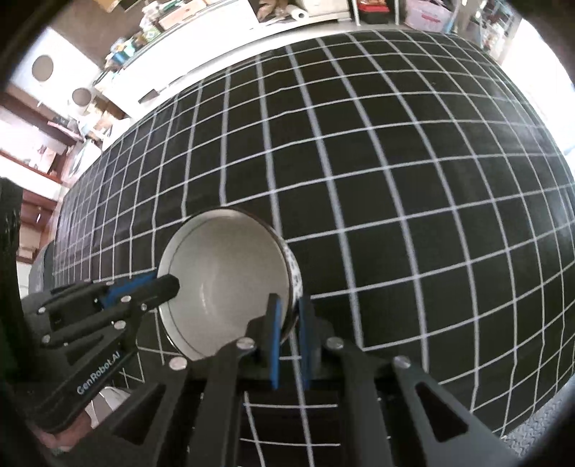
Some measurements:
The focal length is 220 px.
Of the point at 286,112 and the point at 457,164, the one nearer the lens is the point at 457,164.
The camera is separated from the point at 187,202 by 221 mm.
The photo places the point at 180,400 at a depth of 49 mm.
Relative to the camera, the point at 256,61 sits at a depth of 253 mm.
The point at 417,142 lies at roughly 166 mm from the camera.
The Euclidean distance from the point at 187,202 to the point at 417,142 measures 246 mm.
